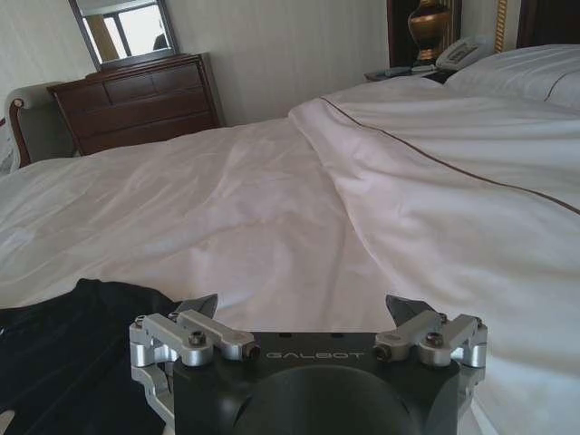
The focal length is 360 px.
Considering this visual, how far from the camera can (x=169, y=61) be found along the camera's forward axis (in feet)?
8.424

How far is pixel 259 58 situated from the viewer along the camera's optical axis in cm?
302.8

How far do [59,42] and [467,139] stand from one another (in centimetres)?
338.7

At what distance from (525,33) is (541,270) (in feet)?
5.234

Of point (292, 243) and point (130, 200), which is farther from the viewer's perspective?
point (130, 200)

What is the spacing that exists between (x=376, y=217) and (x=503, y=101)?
0.373 metres

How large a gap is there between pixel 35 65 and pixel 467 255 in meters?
3.641

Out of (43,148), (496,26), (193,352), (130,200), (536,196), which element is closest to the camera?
(193,352)

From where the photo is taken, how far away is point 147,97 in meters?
2.646

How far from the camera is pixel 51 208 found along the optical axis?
84.1 cm

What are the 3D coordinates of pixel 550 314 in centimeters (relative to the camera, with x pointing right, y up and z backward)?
(19.6, -7.0, -26.0)

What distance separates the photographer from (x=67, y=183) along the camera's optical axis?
1003mm

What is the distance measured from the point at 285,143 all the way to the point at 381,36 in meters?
2.606

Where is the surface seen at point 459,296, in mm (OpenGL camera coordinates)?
(156, -69, -319)

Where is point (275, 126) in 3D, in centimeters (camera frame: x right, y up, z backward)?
(-3.6, 32.8, -124.1)

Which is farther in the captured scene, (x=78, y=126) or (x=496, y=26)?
(x=78, y=126)

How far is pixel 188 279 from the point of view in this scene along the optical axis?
499 millimetres

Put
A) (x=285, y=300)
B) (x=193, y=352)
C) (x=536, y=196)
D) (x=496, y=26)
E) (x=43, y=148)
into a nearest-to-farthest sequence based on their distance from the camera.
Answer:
(x=193, y=352), (x=536, y=196), (x=285, y=300), (x=496, y=26), (x=43, y=148)

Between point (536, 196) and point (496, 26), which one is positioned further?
point (496, 26)

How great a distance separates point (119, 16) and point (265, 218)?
298.7 cm

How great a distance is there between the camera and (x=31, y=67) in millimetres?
2903

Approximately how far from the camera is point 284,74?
3103 millimetres

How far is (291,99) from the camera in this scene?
3.195 metres
